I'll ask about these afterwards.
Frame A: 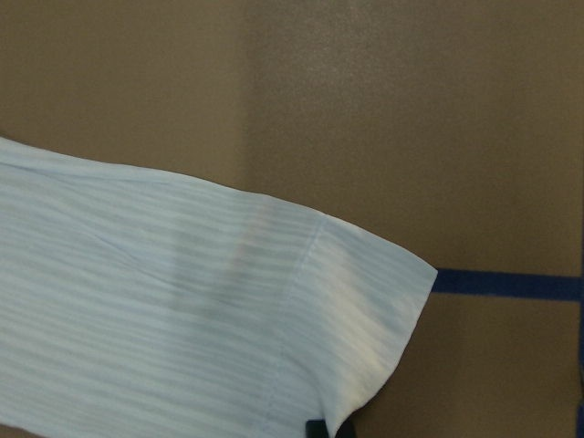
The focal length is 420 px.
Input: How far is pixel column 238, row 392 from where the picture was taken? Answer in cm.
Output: 17.7cm
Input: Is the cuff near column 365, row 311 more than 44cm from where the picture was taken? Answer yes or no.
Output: no
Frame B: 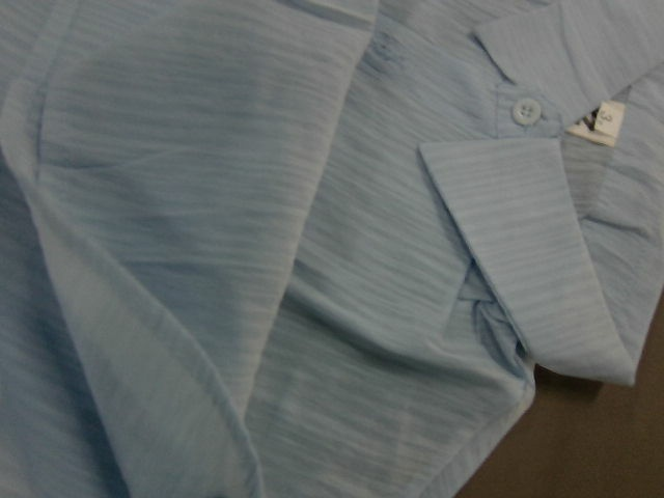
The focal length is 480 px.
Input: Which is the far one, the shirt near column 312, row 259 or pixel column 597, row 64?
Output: pixel column 597, row 64
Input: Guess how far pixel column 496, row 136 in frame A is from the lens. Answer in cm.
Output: 18.0cm
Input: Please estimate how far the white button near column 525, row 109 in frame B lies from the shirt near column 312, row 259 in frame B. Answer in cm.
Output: 11.8cm
